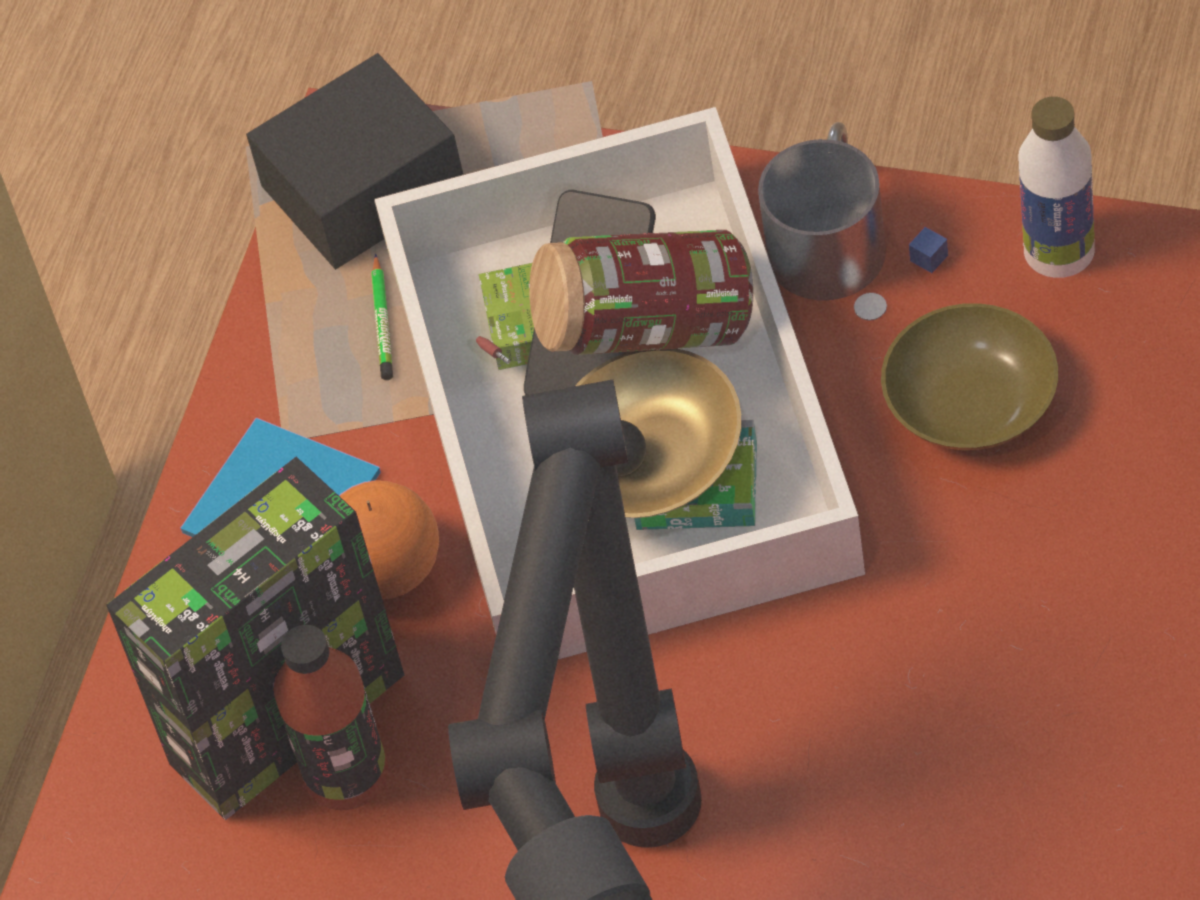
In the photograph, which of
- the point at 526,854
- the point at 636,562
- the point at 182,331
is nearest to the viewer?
the point at 526,854

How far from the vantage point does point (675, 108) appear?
4098 mm

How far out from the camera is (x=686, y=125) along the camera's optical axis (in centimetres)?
314.5

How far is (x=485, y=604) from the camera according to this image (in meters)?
3.019

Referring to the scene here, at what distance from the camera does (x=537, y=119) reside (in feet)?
10.700

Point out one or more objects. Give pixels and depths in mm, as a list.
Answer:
- bowl [672, 425]: 3034 mm
- box [239, 624]: 2806 mm

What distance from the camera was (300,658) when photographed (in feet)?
9.216

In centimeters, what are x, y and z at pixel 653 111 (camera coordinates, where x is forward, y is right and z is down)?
(410.0, 5.1, -32.5)

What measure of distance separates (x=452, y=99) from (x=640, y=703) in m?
1.443

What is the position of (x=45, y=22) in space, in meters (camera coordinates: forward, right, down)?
(4.255, -0.552, -0.425)

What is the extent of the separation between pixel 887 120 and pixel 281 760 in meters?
1.327

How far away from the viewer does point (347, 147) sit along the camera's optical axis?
3182 millimetres

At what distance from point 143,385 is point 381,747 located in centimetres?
112.5

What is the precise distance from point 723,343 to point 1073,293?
27.3cm

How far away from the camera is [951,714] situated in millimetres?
2924

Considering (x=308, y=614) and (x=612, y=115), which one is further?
(x=612, y=115)

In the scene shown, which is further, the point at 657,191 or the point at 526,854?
the point at 657,191

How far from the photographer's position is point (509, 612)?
2.645 m
